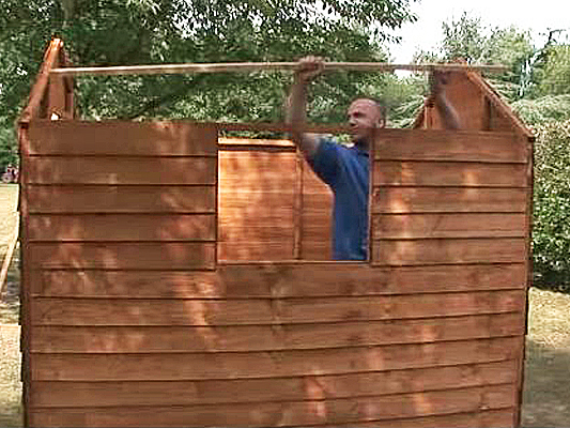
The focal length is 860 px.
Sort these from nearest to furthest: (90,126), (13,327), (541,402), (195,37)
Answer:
(90,126) → (541,402) → (13,327) → (195,37)

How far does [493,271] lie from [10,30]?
6.46 metres

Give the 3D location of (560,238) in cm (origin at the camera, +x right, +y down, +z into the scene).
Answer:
(320, 28, 993)

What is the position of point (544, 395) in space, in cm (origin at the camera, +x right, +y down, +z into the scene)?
(178, 124, 585)

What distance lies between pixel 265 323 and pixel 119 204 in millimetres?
794

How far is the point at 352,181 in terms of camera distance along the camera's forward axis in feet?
12.7

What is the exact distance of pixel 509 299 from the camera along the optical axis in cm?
405

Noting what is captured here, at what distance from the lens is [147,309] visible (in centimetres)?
359

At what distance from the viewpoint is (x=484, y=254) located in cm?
398

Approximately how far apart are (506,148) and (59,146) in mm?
2002

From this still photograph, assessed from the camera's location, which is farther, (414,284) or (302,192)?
(302,192)

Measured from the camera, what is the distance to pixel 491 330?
4.03 metres

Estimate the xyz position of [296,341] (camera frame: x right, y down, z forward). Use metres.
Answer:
(0.05, 0.55, 3.70)

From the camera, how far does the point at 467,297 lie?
3.96m

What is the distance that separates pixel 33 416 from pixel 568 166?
7.80 metres

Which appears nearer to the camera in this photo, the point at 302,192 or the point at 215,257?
the point at 215,257

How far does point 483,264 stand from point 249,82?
6.77 metres

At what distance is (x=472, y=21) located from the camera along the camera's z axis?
132 feet

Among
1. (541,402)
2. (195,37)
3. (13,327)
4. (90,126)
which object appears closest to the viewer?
(90,126)

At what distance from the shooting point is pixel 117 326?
11.8 feet

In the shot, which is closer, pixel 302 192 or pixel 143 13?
pixel 302 192

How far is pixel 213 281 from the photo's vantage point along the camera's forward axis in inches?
142

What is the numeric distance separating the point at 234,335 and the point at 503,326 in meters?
1.31
